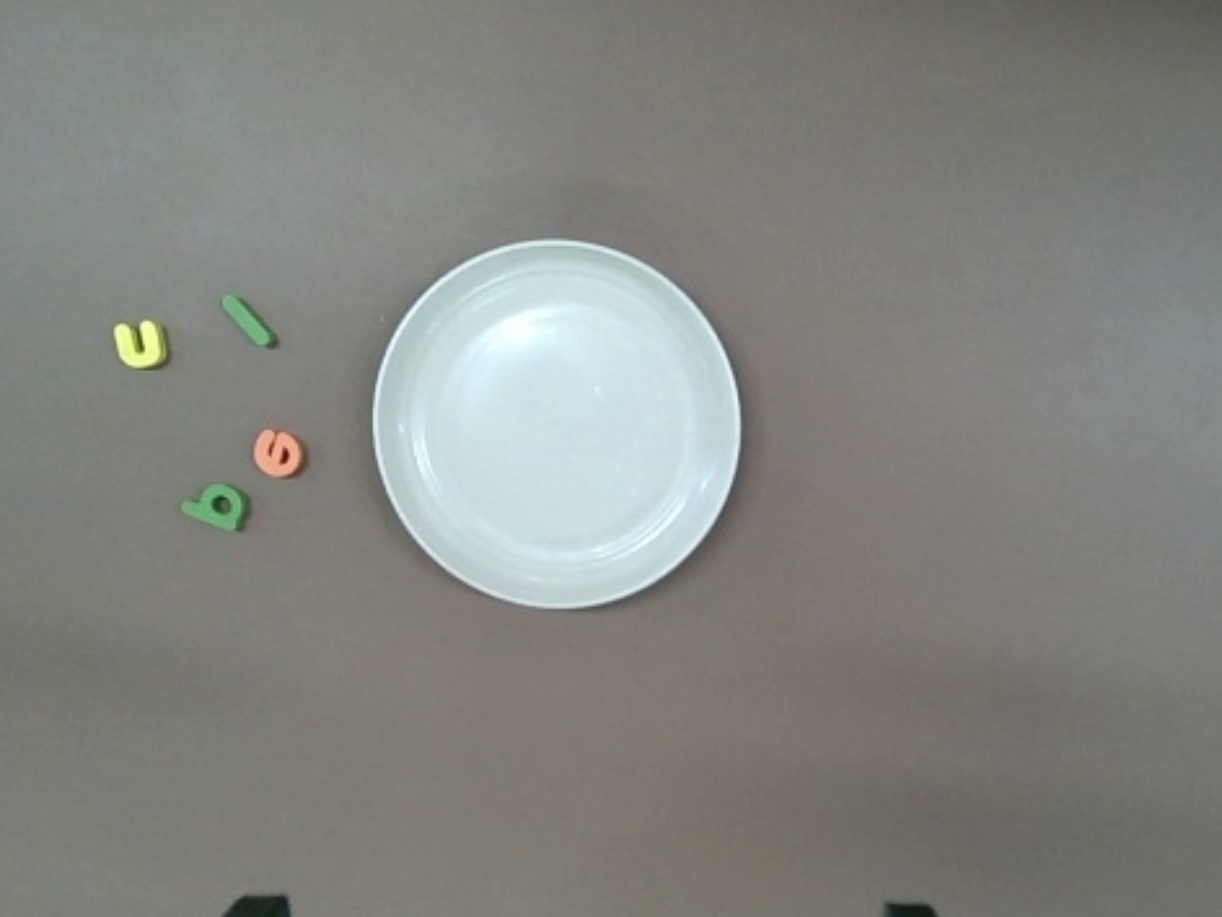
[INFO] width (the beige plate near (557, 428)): 199 mm.
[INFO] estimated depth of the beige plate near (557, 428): 561 mm.
